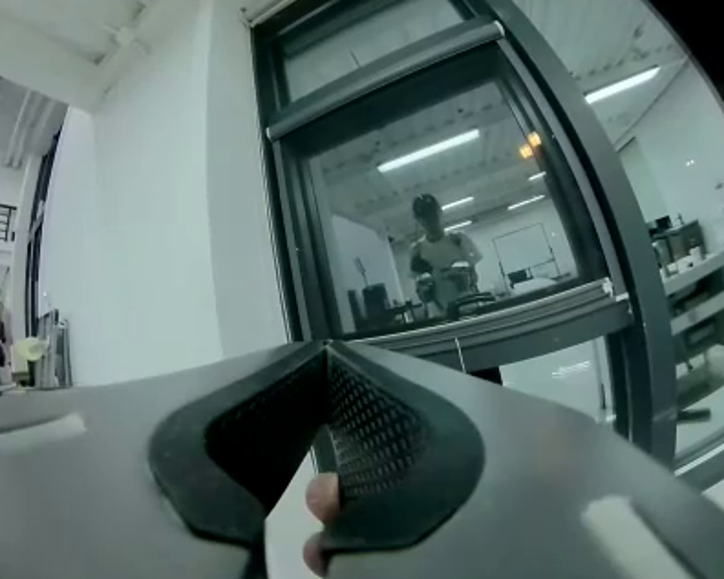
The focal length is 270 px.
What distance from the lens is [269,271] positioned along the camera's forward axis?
0.717m

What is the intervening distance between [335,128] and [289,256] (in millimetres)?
417

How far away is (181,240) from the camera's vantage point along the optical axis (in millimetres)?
591

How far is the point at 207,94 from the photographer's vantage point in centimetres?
55.4

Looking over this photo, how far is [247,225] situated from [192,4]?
109.5cm

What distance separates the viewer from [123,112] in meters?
0.790

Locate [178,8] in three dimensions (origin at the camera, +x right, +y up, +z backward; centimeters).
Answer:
(-79.3, 116.6, -61.8)

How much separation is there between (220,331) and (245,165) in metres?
0.460

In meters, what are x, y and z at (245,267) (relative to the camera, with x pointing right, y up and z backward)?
(-0.283, 0.045, -0.642)

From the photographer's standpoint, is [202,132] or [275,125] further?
[275,125]

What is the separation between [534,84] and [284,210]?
0.734 meters

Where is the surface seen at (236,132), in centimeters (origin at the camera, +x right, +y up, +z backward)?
(-36.5, 44.4, -65.5)

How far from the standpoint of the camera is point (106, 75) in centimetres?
80.2

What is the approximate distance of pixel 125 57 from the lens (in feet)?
2.457

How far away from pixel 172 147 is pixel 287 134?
1.181ft

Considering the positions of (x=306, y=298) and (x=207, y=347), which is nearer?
(x=207, y=347)

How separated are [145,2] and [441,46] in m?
1.475

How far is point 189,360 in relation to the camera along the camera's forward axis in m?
0.595

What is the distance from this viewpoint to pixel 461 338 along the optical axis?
0.646 meters

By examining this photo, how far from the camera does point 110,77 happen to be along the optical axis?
2.699 ft
